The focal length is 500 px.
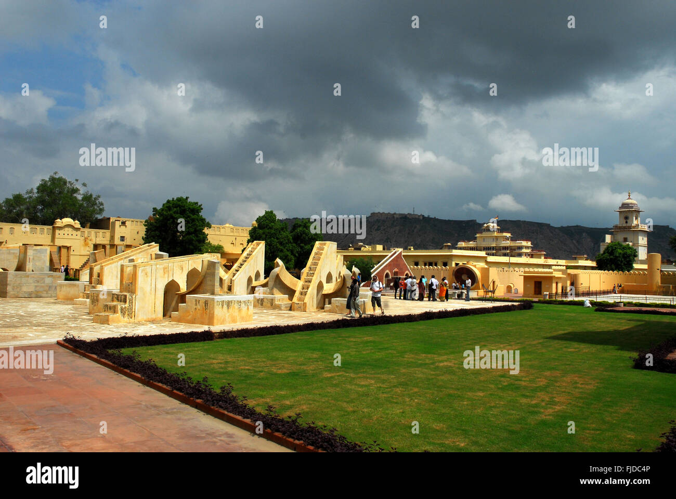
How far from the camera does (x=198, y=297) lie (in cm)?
1402

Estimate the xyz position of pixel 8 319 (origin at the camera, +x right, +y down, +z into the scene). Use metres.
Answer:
(-9.16, 1.96, 13.89)

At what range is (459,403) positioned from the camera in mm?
6086

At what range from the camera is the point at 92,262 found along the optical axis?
25703 millimetres

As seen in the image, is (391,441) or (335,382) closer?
(391,441)

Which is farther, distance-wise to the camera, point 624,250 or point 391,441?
point 624,250

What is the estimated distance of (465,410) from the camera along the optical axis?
5.76 m

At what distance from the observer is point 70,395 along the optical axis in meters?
6.32

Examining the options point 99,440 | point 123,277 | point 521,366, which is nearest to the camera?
point 99,440

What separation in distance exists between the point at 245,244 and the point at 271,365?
51411 mm

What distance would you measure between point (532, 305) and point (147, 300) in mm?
19178

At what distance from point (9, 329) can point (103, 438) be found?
9.20 m

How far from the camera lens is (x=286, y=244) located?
4922cm

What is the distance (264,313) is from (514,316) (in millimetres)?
9567

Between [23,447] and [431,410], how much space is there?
409 cm

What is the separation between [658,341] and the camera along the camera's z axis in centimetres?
1244

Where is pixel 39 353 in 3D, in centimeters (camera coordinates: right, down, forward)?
(-535, 187, 895)

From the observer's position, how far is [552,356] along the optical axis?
32.4ft

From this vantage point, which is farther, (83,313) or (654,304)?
(654,304)

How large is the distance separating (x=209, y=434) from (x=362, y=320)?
10541 mm

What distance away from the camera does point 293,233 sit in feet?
173

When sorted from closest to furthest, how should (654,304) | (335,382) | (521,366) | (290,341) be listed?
(335,382) < (521,366) < (290,341) < (654,304)
